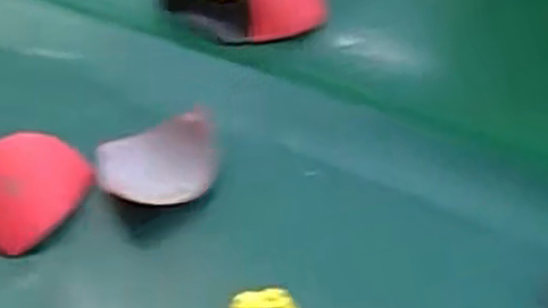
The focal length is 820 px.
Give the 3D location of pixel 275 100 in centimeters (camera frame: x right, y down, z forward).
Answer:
(0.1, -3.1, 47.7)

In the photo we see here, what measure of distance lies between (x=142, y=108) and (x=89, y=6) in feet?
0.44

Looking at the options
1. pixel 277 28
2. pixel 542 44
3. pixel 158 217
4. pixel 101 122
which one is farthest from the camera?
pixel 542 44

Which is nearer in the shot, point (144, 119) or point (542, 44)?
point (144, 119)

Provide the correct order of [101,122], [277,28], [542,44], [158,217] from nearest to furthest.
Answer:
[158,217], [101,122], [277,28], [542,44]

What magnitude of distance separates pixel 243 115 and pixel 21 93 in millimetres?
131

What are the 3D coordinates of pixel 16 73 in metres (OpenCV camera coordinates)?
(-0.154, -0.048, 0.482)

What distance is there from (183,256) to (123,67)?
0.443 feet

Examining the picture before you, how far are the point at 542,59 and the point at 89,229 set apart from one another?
619mm

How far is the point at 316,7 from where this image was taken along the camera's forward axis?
50.2cm

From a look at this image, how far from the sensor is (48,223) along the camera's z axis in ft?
1.33

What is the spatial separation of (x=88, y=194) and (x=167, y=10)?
172mm

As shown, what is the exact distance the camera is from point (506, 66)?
910 millimetres

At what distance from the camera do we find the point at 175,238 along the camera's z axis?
1.336ft

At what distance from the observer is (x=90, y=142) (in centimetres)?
43.7

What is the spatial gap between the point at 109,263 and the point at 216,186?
0.07 meters

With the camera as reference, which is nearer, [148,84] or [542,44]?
[148,84]

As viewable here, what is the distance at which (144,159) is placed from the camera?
1.388 ft

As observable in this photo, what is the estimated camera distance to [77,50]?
0.51 metres

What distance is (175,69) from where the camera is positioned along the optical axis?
18.41 inches

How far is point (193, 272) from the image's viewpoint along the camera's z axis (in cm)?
41.4

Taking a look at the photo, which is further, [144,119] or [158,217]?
[144,119]

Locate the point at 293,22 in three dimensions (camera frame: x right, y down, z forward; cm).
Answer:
(1.2, -8.2, 50.4)
